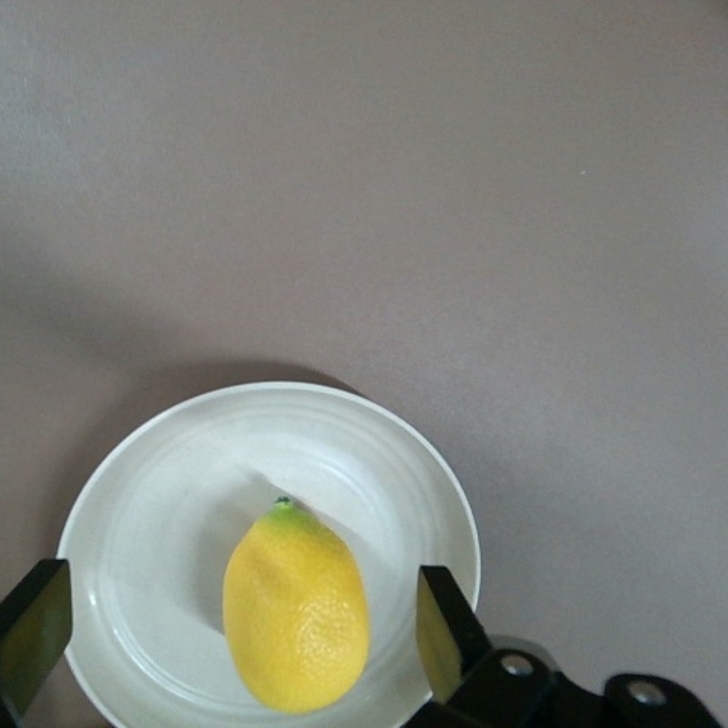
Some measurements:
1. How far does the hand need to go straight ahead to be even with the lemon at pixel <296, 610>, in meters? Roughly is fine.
0.07
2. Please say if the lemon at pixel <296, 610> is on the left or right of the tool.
right
